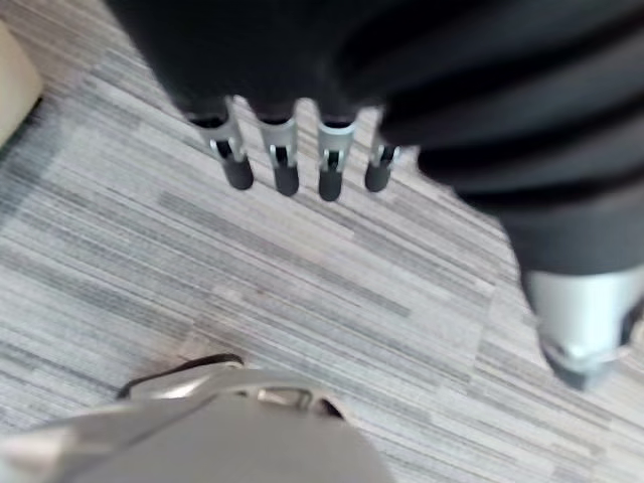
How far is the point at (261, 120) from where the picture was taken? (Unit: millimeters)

approximately 132 millimeters

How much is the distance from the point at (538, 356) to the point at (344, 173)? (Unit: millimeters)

approximately 587 millimeters

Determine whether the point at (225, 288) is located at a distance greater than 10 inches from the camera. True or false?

true

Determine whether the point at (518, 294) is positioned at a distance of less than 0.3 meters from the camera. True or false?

false

